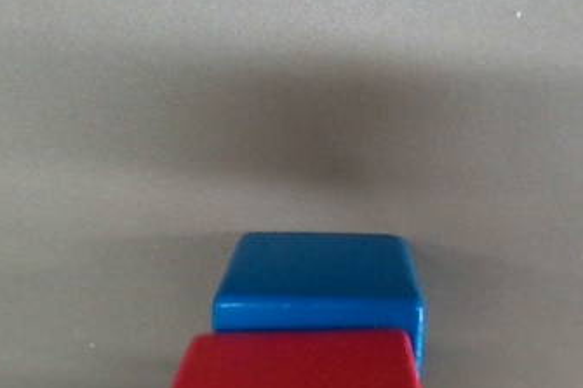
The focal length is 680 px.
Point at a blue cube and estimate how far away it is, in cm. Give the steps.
Pixel: (286, 280)
Endpoints: (226, 270), (423, 304)
Apparent size = sqrt((423 - 226)^2 + (304 - 270)^2) = 200 px
Physical size ≈ 5.1 cm
Depth = focal length * physical size / apparent size = 680 * 5.1 / 200 = 17.3 cm
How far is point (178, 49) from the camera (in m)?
0.181
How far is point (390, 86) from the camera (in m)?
0.185
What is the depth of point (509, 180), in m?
0.195
